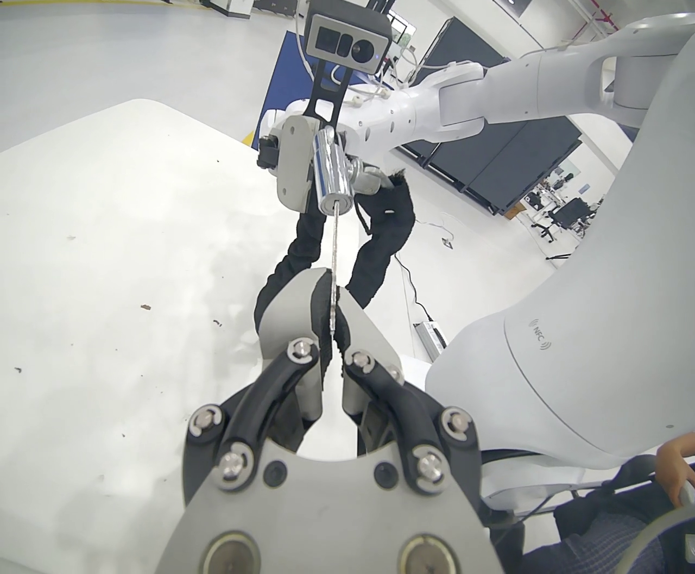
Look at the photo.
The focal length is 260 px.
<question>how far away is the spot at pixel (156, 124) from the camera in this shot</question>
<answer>53.3 cm</answer>
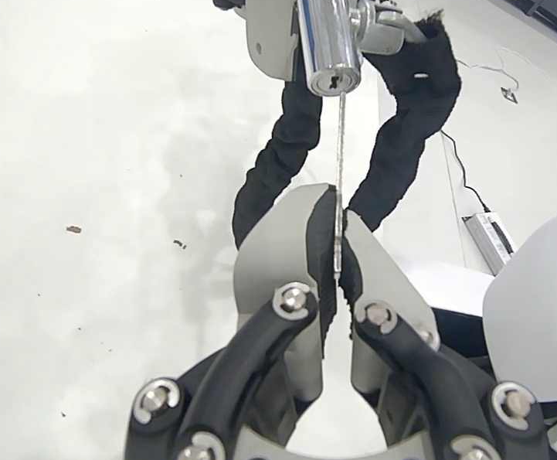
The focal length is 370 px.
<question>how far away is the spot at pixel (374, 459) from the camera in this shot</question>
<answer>6.3 cm</answer>
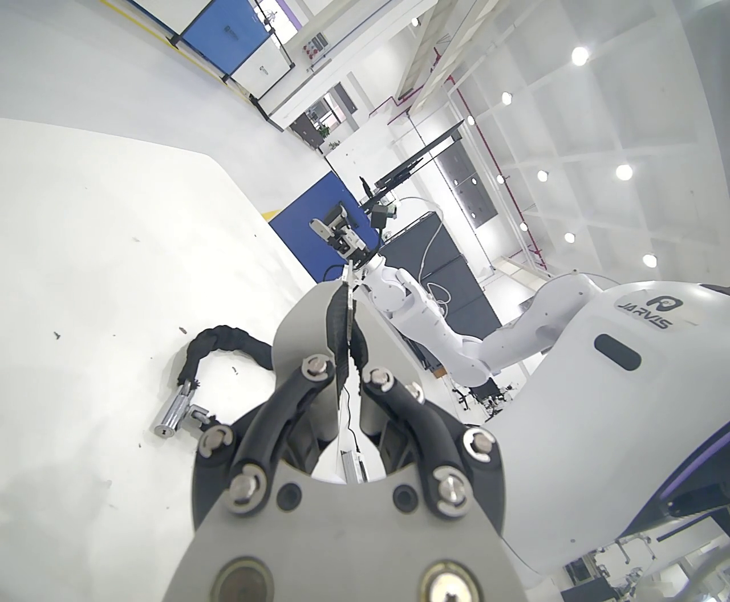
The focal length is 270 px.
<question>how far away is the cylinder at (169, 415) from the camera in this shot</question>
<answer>23.8 cm</answer>
